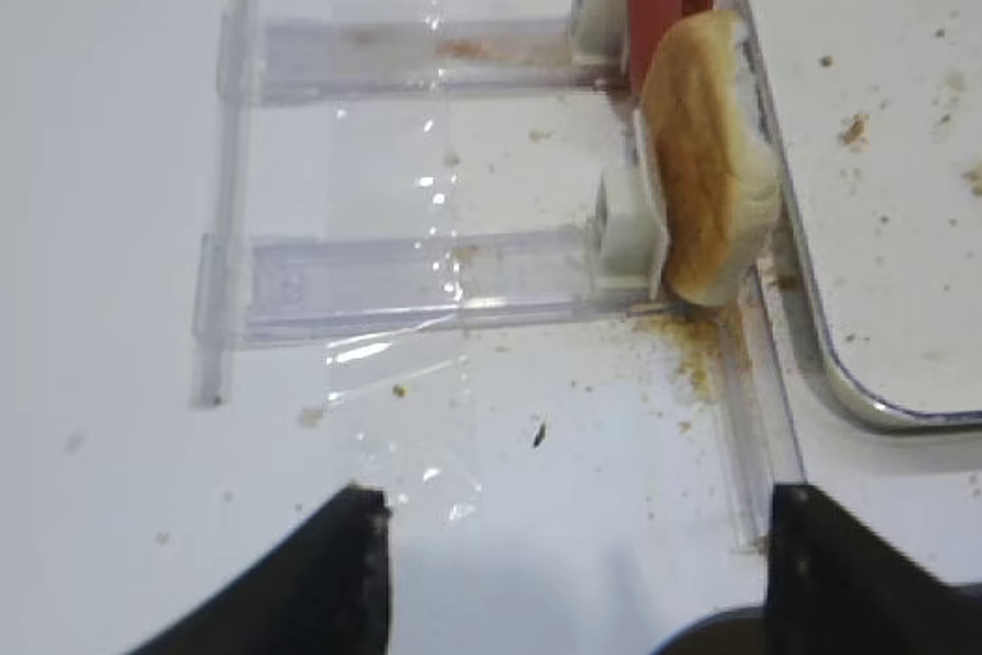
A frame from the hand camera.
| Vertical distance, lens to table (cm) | 27.4 |
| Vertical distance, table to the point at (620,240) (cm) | 3.2 |
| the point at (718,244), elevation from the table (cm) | 5.6 |
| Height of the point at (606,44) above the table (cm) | 1.6 |
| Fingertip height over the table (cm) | 15.4 |
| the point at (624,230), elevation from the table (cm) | 3.7 |
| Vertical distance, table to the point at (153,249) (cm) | 0.0 |
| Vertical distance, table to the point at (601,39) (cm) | 1.8 |
